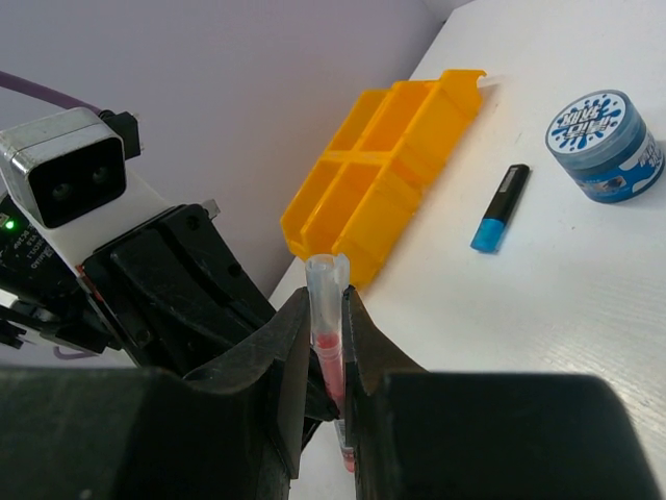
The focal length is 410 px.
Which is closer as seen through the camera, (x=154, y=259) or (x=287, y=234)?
(x=154, y=259)

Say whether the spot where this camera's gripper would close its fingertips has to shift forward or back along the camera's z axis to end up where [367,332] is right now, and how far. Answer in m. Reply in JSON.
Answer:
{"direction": "back", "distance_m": 0.049}

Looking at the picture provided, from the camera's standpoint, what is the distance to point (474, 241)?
430 millimetres

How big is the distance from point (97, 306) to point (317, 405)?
11.5 centimetres

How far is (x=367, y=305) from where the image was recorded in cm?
54.0

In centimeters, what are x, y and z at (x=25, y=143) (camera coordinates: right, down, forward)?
(-12.5, -4.1, 16.0)

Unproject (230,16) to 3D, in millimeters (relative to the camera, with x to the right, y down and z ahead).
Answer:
(-194, -401, 703)

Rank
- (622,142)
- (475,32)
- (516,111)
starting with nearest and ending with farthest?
(622,142), (516,111), (475,32)

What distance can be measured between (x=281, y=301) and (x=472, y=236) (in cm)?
40.2

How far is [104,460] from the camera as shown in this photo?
0.030 metres

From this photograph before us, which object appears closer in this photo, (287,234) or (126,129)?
(126,129)

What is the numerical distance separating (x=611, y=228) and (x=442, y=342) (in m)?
0.182

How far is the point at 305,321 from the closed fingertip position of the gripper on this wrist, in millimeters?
30

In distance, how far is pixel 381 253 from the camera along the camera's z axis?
55.7 cm

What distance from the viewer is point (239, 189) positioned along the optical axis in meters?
0.773

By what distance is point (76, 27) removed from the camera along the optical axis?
618mm

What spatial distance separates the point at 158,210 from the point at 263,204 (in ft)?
1.942

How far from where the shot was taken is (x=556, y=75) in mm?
482

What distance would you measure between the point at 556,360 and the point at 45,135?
35.2cm

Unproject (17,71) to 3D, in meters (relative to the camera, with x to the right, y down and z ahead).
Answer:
(-0.482, -0.260, 0.599)

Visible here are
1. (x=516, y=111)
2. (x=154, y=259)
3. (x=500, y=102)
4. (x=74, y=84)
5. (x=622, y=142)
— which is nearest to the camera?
(x=154, y=259)

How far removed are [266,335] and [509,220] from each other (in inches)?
15.07

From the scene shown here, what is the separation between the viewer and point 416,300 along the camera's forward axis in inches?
18.58

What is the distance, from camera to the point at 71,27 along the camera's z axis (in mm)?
615

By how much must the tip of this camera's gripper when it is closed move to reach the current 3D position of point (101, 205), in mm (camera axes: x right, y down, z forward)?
(-110, -39, 45)

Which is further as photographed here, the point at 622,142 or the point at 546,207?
the point at 546,207

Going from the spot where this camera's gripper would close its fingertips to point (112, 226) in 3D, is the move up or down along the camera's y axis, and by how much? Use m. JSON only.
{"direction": "up", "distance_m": 0.029}
